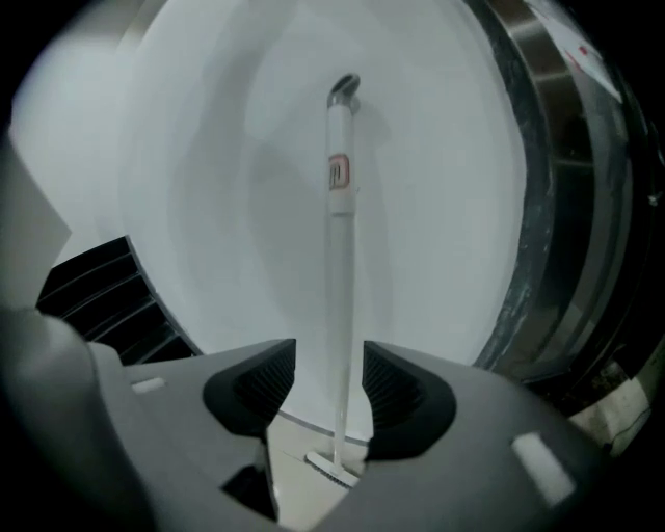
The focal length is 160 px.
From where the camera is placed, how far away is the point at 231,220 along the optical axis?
0.206m

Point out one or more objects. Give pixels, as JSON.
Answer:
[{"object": "broom", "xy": [340, 209]}]

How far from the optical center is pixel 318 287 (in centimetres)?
18.1

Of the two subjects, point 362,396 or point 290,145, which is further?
point 362,396

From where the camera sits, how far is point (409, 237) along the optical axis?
0.130 m

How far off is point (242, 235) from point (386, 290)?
0.202 metres

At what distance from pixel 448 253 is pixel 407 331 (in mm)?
88

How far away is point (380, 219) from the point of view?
0.135 meters

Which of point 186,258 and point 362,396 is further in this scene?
point 186,258

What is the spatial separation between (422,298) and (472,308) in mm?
53

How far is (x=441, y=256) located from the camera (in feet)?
0.408

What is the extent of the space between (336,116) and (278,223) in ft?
0.434

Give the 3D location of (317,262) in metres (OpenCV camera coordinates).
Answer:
(-0.018, -0.001, 0.174)

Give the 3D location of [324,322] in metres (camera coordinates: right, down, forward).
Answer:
(-0.011, 0.075, 0.190)

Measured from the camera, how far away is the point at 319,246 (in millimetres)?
168

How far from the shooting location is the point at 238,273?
23.2cm

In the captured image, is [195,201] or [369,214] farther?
[195,201]

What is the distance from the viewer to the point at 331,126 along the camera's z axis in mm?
126
